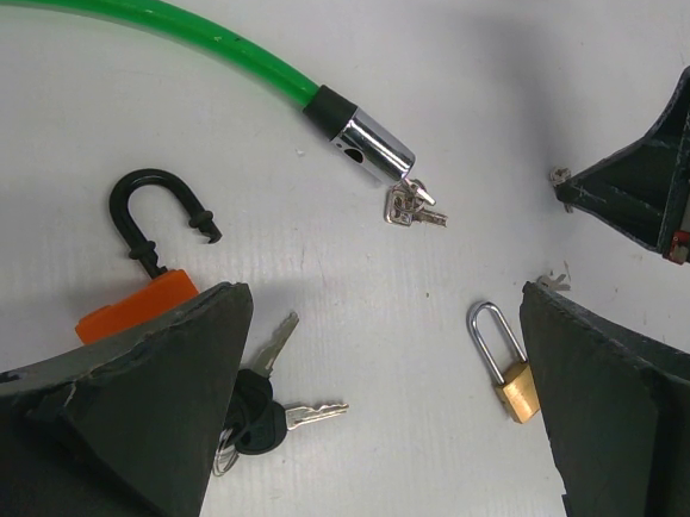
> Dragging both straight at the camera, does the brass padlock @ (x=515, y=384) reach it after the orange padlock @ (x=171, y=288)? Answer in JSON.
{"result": "yes"}
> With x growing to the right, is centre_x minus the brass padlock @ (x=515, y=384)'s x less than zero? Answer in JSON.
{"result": "yes"}
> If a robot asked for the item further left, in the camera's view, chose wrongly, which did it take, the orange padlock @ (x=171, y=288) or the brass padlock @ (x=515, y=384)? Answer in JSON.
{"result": "the brass padlock"}
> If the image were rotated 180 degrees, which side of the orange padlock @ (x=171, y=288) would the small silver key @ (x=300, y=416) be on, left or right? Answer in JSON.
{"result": "left"}
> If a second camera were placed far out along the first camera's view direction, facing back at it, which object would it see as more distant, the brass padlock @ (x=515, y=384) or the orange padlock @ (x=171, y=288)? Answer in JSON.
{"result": "the orange padlock"}
